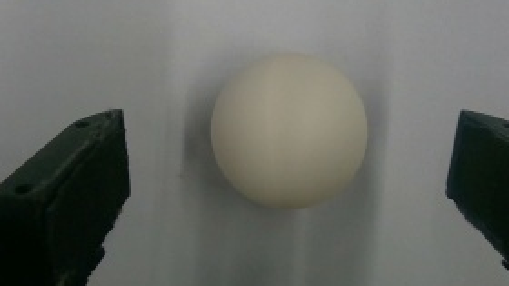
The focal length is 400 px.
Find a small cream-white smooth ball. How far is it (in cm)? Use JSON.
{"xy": [288, 130], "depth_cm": 9.1}
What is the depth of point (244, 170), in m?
0.096
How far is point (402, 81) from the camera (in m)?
0.128
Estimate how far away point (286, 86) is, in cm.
9.3
